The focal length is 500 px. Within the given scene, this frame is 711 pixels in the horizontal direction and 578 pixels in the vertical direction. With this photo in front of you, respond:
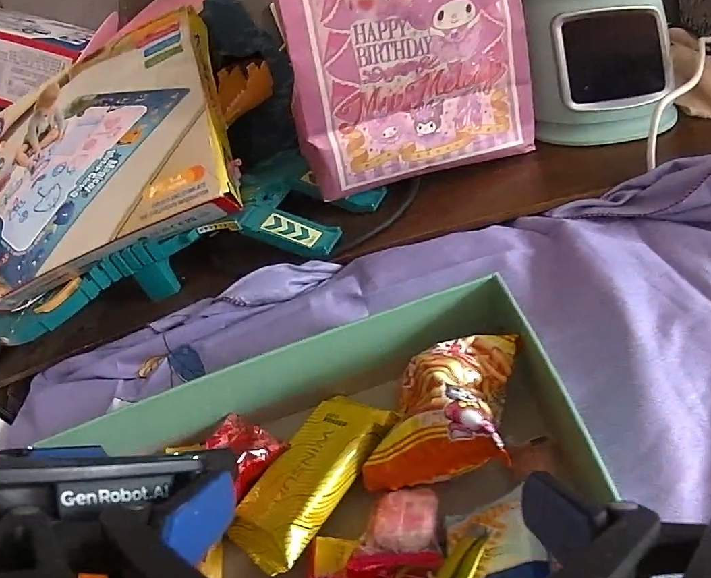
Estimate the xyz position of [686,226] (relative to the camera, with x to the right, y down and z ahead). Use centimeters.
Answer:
(26.3, -5.9, 34.0)

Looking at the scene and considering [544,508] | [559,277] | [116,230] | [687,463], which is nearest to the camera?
[544,508]

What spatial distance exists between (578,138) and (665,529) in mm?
453

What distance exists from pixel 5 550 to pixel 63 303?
1.491 ft

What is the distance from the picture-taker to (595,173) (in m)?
0.419

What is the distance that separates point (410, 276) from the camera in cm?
38.1

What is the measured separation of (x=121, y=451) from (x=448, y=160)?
0.367m

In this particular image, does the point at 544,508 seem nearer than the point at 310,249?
Yes

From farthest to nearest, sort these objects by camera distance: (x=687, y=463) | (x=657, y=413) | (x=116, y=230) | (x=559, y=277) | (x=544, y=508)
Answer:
(x=116, y=230) → (x=559, y=277) → (x=657, y=413) → (x=687, y=463) → (x=544, y=508)

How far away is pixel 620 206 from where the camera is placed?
1.239ft

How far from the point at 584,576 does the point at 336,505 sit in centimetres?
22.2

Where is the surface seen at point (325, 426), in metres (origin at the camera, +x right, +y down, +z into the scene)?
(-0.018, 0.079, 0.282)

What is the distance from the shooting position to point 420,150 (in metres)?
0.432

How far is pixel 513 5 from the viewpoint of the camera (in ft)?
1.232

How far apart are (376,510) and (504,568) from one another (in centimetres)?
7.6

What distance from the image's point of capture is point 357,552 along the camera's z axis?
221 millimetres

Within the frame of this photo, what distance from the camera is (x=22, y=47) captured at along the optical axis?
55.5cm

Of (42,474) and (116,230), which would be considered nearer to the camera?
(42,474)

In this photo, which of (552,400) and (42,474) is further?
(552,400)

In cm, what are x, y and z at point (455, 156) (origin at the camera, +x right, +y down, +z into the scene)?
(9.0, -12.3, 44.5)

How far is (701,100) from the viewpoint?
441 mm

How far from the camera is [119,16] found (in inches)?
24.09

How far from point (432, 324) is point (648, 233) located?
20.6cm
